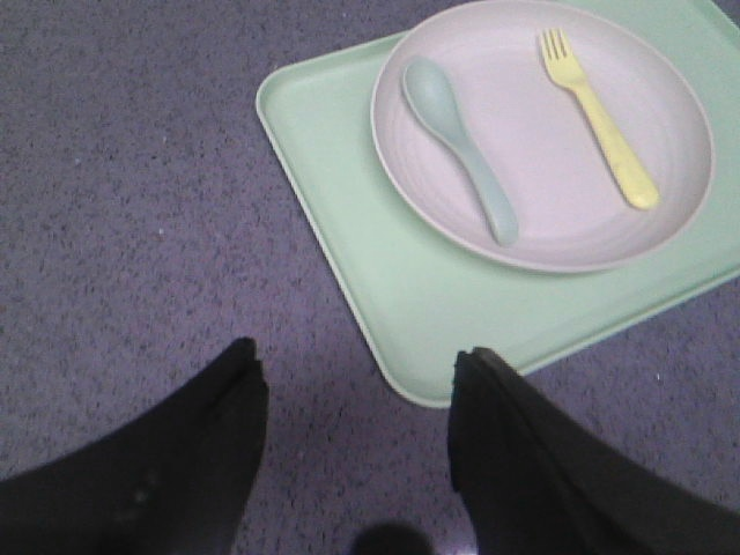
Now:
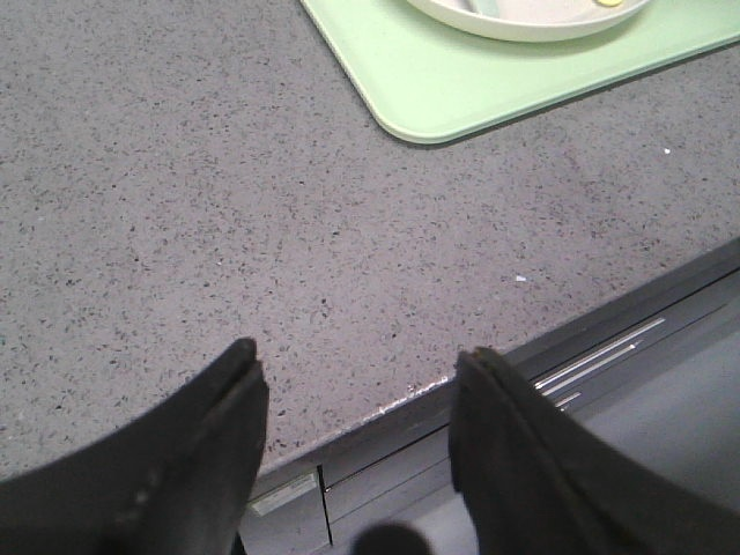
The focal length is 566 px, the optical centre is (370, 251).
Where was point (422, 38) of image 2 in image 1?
[431, 251]
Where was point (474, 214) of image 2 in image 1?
hidden
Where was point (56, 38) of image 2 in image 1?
[34, 251]
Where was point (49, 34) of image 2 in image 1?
[26, 244]
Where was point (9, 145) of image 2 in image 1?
out of view
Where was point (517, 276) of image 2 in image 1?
out of view
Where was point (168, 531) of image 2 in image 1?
on the gripper
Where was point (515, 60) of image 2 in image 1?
[530, 283]
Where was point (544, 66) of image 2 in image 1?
[561, 291]
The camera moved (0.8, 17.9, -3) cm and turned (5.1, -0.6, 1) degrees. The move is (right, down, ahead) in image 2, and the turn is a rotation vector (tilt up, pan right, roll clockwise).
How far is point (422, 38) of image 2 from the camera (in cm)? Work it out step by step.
Match in image 1: (431, 251)
Lens distortion: small
With the camera's turn undone = (431, 251) rotated by (-5.1, 0.6, -1) degrees = (438, 300)
Shift in y = 300 − 38 = 262 px
Pixels from centre = 300 − 251 = 49 px
Depth = (focal length × move down − pixels from centre × move ahead) ÷ shift = (566 × 17.9 − 49 × (-3)) ÷ 262 = (10131.4 − (-147)) ÷ 262 = 10278.4 ÷ 262 = 39.2 cm
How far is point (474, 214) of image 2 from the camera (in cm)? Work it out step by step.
Match in image 1: hidden, so can't triangulate
Depth by eye ≈ 32.0 cm
